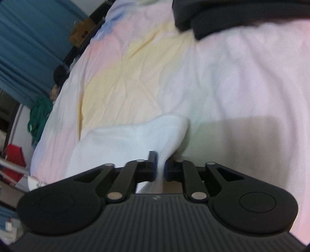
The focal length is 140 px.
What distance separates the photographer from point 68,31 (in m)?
1.107

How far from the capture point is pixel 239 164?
0.127 m

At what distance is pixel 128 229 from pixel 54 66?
1614 mm

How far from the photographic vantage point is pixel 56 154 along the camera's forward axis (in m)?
0.340

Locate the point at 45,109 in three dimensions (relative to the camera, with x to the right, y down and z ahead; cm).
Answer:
(-94.2, -10.1, 94.0)

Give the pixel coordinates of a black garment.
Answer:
(232, 17)

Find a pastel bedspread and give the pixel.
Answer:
(222, 81)

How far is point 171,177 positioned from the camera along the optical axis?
9.5cm

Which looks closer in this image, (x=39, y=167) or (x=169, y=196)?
(x=169, y=196)

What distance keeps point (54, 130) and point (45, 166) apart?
133 mm

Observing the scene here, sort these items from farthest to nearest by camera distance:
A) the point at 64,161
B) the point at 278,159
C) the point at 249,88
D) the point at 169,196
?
1. the point at 64,161
2. the point at 249,88
3. the point at 278,159
4. the point at 169,196

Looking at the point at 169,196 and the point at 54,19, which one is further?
the point at 54,19

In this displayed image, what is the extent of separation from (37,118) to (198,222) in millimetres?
1312

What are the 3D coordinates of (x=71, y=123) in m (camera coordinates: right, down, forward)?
(-0.247, 0.007, 0.363)

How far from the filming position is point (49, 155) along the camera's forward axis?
35.7cm

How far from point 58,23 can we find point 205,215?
1.785 meters

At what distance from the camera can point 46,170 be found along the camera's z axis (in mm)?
327

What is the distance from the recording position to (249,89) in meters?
0.153

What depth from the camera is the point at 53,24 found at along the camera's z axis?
0.944 meters
